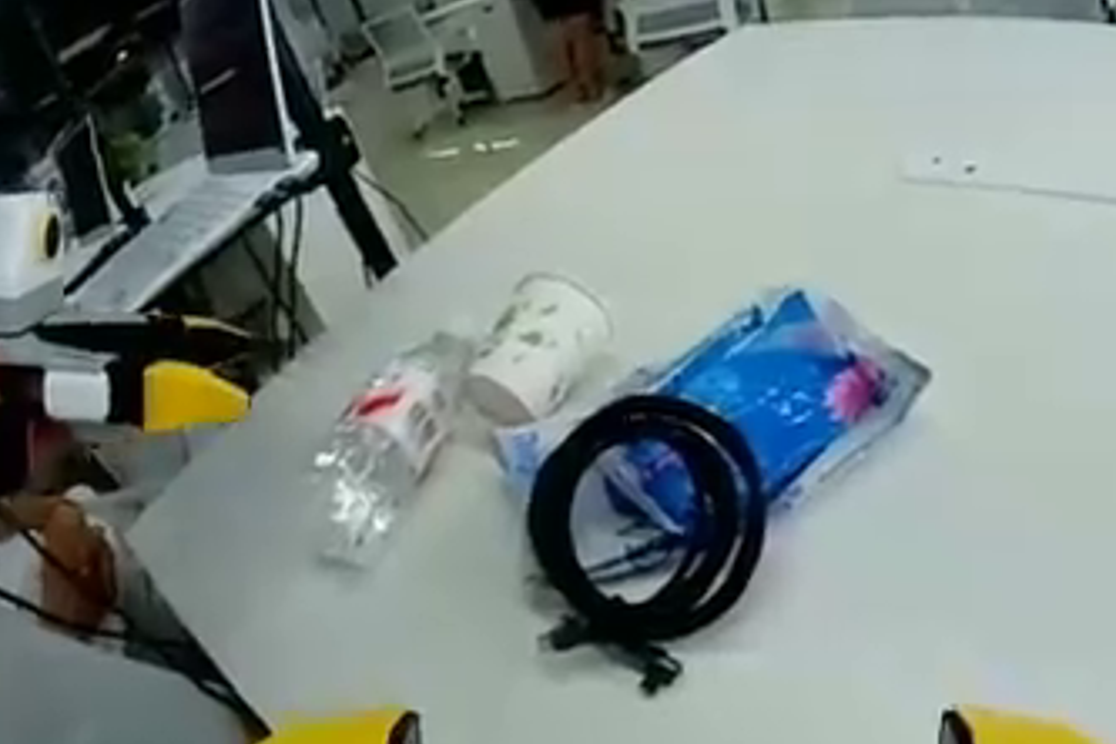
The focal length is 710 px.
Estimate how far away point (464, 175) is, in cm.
341.1
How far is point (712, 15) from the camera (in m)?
2.638
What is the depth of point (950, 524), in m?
0.296
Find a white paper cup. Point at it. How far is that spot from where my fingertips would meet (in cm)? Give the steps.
Where the fingertips would meet: at (718, 691), depth ≈ 12.8 cm
White paper cup: at (547, 336), depth ≈ 40.4 cm
Ahead = object depth − fingertip depth = 40.4 − 12.8 = 27.6 cm
Right of the fingertips ≈ -7.5 cm
Down from the fingertips ≈ -9.3 cm
Total distance = √(ahead² + right² + down²) = √(27.6² + (-7.5)² + (-9.3)²) = 30.1 cm
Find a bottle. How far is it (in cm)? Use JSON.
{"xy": [383, 440], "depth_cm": 38.5}
